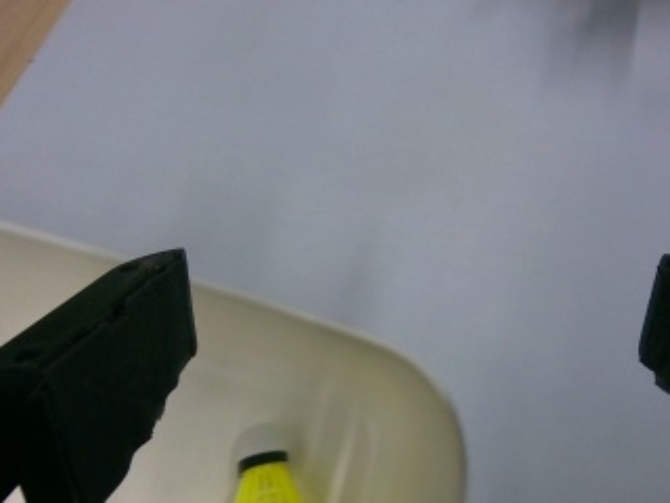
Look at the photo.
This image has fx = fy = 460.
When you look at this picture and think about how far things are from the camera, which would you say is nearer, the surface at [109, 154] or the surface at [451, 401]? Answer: The surface at [451, 401]
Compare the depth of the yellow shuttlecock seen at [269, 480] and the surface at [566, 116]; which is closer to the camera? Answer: The yellow shuttlecock seen at [269, 480]
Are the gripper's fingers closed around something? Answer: No, the fingers are wide apart with nothing held between them.
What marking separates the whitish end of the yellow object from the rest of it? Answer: A black band runs around it between the whitish end and the yellow part.
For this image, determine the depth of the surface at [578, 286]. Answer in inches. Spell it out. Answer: Eleven inches
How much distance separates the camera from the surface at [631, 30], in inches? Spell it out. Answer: Fourteen inches
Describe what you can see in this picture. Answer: Two dark gripper fingers reach in from the left and right sides above a pale, plain surface. In the lower part is a cream-coloured container with a rounded corner, holding a yellow object with a black band and a whitish rounded end. A bit of wood-coloured surface shows in the top left corner.
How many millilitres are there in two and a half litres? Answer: There are 2,500 millilitres in two and a half litres.
